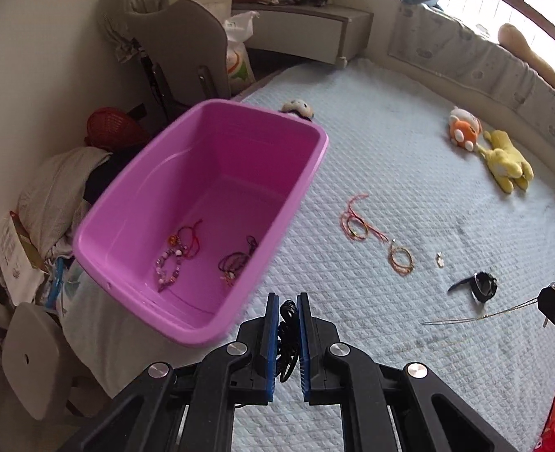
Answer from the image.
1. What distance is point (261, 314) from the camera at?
Point (261, 314) sits about 405 millimeters away.
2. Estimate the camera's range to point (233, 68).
768 millimeters or so.
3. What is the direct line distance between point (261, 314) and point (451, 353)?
I'd say 379 millimeters.
